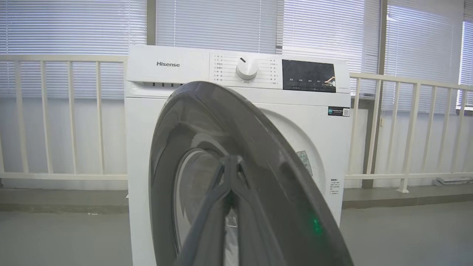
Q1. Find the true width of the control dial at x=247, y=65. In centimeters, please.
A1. Roughly 5.0 centimeters.

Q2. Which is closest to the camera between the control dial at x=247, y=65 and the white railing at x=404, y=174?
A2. That's the control dial.

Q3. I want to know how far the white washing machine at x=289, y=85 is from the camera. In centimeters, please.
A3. It's about 45.8 centimeters away.

